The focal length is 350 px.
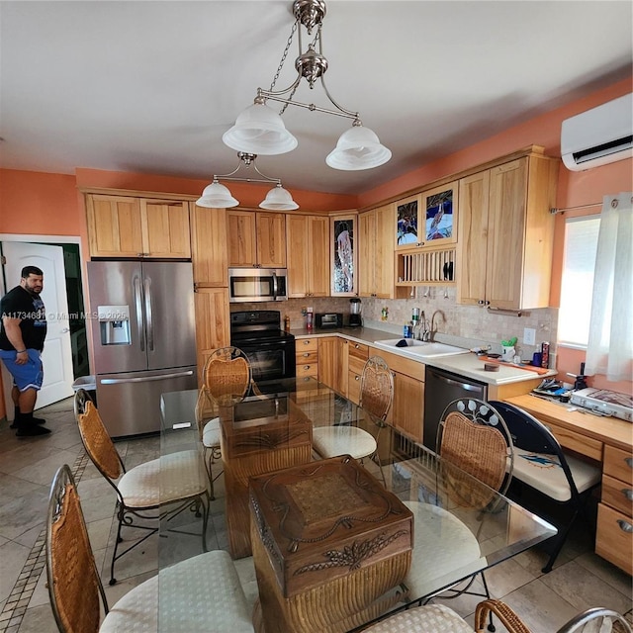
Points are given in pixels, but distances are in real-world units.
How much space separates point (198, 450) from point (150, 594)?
3.00 ft

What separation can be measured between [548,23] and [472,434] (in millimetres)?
1915

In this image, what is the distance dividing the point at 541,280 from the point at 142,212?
3529mm

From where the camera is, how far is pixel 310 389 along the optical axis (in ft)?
9.46

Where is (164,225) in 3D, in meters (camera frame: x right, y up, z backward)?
(-1.53, 0.92, -3.52)

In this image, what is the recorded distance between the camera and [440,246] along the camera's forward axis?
3.07m

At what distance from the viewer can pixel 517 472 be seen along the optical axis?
1.97 m

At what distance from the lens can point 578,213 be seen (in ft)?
7.59

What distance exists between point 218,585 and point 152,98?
103 inches

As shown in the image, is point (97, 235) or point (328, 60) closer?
point (328, 60)

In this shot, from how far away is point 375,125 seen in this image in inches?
104

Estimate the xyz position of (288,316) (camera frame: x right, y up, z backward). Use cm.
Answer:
(-37, -1, -454)

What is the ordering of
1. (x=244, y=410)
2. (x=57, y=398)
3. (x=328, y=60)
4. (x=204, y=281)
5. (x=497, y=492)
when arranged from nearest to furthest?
(x=497, y=492) < (x=328, y=60) < (x=244, y=410) < (x=204, y=281) < (x=57, y=398)

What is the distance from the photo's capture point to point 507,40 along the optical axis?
5.55ft

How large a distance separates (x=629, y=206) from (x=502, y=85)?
1.02 metres

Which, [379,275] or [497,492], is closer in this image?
[497,492]

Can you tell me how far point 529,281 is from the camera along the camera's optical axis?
7.91ft

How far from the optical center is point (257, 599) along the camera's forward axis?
1.17m

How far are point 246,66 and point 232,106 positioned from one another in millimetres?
463

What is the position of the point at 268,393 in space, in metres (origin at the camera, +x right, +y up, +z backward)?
(-0.39, -0.63, -2.85)

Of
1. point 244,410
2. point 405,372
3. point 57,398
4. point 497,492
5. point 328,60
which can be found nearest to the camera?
point 497,492

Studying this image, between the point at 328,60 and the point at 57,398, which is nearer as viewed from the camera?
the point at 328,60

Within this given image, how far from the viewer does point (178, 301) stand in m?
3.47
